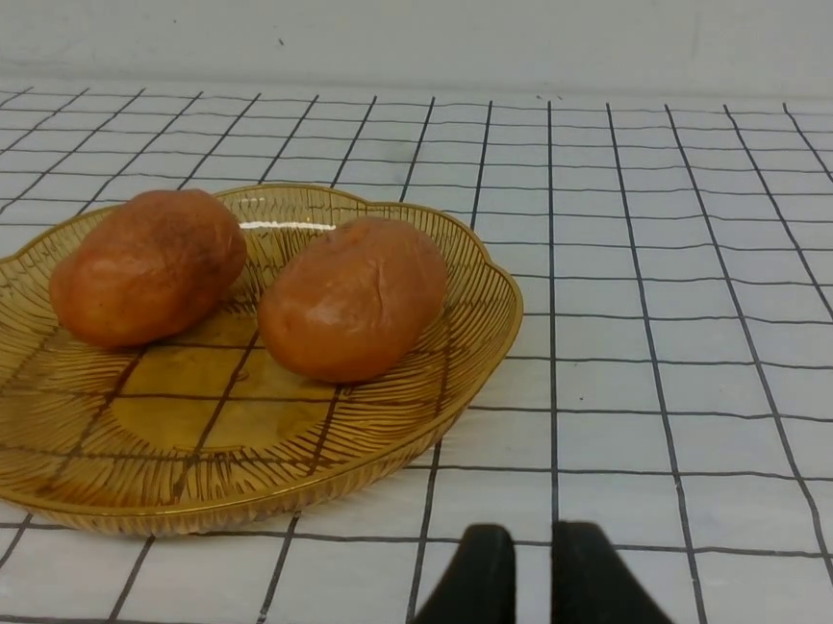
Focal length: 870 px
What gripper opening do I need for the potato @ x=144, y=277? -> 0.060 m.
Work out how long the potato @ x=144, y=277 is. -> 0.089 m.
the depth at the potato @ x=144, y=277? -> 0.378 m.
